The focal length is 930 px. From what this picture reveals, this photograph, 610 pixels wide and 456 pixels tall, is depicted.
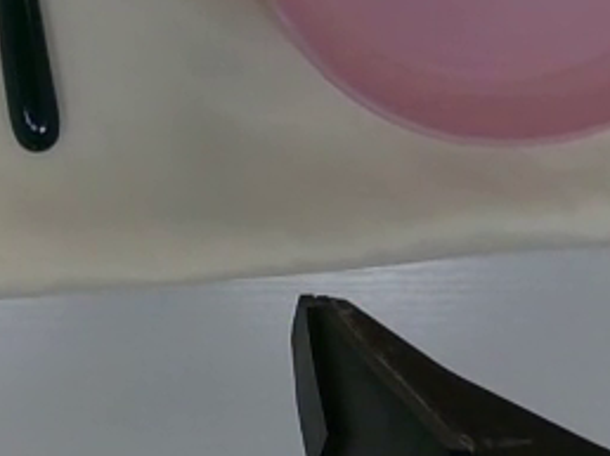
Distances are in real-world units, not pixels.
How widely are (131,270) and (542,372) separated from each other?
0.173m

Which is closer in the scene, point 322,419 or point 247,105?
point 322,419

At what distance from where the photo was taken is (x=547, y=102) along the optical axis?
1.079 ft

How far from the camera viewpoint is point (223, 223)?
31.5 cm

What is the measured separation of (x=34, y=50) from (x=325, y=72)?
0.298 feet

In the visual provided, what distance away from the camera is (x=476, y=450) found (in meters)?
0.087

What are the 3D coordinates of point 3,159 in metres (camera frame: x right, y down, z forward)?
(-0.095, -0.022, 0.282)

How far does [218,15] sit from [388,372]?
19.8 centimetres

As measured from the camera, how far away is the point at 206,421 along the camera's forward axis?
1.150 ft

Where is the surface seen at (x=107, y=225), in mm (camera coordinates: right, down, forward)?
(-65, -1, 303)

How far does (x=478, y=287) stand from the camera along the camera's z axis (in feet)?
1.187

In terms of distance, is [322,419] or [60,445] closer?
[322,419]

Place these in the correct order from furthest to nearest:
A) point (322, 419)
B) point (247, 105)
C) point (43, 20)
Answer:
point (247, 105), point (43, 20), point (322, 419)

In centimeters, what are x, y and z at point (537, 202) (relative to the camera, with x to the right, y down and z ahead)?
(8.0, -0.9, 34.8)

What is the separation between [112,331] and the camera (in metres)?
0.323

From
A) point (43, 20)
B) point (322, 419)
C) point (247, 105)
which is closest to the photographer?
point (322, 419)

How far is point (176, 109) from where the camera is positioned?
294 mm

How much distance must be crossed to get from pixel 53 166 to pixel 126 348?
0.247ft

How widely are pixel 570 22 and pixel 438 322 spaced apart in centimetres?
11.7

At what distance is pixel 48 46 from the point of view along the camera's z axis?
0.274 meters

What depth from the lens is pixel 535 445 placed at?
0.092 meters

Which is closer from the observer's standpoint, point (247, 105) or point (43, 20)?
point (43, 20)

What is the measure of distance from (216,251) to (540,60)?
0.124 metres
